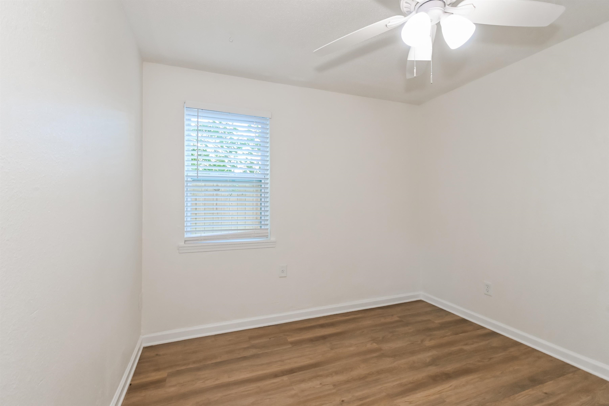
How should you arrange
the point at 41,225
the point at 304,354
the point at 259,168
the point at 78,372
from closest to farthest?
the point at 41,225 → the point at 78,372 → the point at 304,354 → the point at 259,168

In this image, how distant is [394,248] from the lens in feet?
11.9

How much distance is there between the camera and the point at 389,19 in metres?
1.41

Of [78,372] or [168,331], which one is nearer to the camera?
[78,372]

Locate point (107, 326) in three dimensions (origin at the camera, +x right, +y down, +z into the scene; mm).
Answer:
(-1069, 672, 1572)

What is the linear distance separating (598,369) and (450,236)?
155cm

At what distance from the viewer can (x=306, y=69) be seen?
2.72m

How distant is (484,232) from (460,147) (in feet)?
3.12

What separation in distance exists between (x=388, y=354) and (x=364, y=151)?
2163mm

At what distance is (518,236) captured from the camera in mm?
2629

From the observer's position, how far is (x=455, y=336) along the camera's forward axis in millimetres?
2701

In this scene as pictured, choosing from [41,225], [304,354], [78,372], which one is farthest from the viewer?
[304,354]

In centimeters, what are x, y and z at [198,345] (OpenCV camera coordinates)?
(-93, 126, 256)

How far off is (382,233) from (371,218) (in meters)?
0.25

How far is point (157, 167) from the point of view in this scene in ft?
8.55

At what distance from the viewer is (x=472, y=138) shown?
3.05m

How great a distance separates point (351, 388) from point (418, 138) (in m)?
2.99

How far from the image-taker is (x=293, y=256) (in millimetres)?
3104

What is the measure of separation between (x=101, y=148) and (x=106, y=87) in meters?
0.35

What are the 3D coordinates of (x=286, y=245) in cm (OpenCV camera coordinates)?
(-19, 45, 307)

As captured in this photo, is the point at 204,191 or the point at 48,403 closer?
the point at 48,403

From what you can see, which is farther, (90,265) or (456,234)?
(456,234)

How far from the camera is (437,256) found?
138 inches
